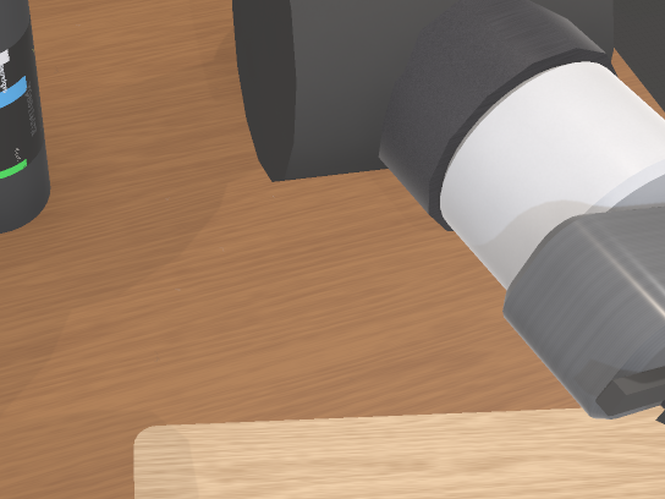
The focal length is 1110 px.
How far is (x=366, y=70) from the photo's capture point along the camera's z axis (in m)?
0.365

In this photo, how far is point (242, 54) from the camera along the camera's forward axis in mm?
441

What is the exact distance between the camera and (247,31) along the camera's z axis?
426 mm

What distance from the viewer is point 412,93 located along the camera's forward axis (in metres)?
0.365

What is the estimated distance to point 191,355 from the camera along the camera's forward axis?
0.524m

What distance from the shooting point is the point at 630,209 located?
1.098ft

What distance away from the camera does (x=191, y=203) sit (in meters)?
0.583

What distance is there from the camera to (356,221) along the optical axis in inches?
23.17

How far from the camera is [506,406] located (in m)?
0.528
